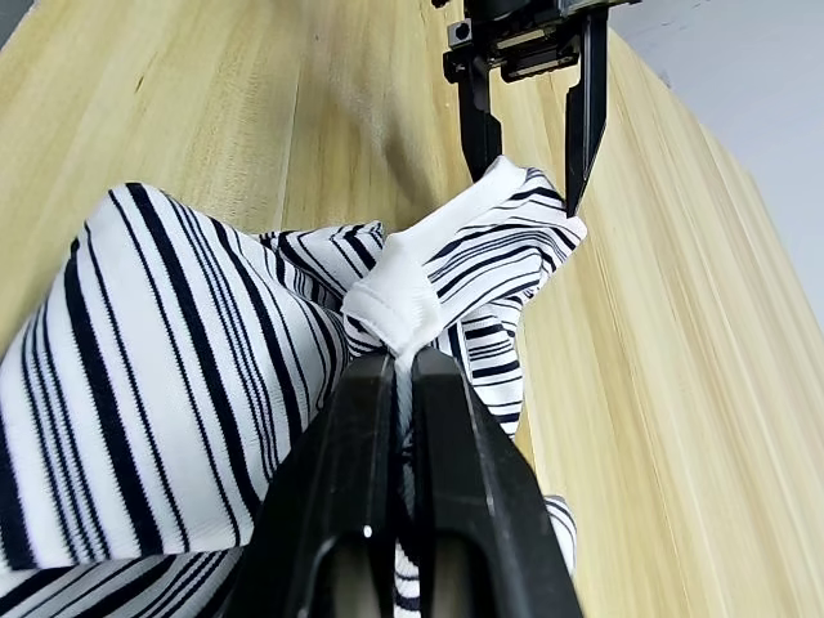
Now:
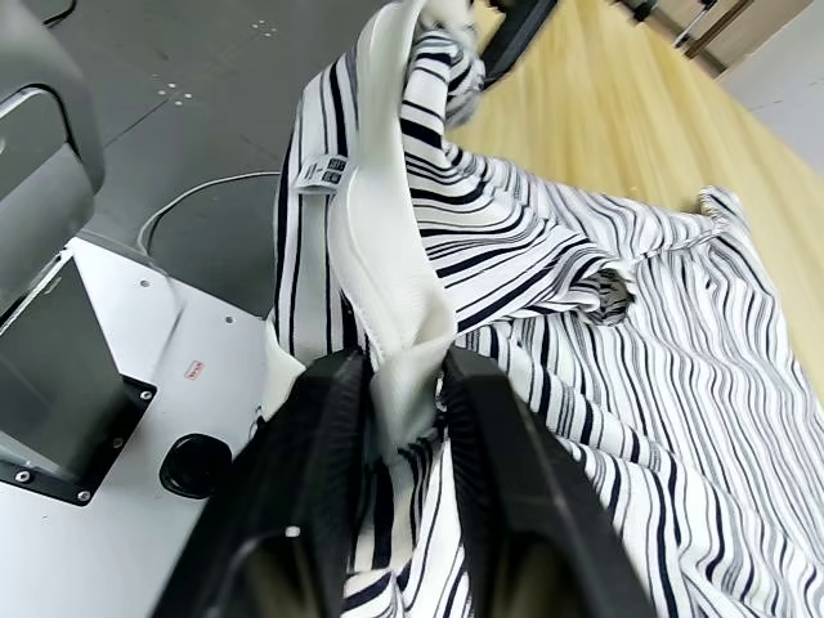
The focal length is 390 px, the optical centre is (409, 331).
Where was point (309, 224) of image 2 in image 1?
moved
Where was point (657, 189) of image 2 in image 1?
hidden
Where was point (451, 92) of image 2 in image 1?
moved
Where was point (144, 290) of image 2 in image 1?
out of view
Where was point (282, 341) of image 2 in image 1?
moved
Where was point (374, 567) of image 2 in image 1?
moved
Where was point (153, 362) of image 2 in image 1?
out of view
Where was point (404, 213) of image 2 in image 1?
moved
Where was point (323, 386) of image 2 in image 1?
on the gripper
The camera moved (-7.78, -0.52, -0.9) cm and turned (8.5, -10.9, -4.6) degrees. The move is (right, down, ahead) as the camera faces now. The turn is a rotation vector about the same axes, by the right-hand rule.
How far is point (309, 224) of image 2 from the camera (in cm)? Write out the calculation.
In image 1: it moved, so can't triangulate
Depth by eye ≈ 11.3 cm
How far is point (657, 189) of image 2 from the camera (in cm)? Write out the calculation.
In image 1: hidden, so can't triangulate
Depth by eye ≈ 34.1 cm
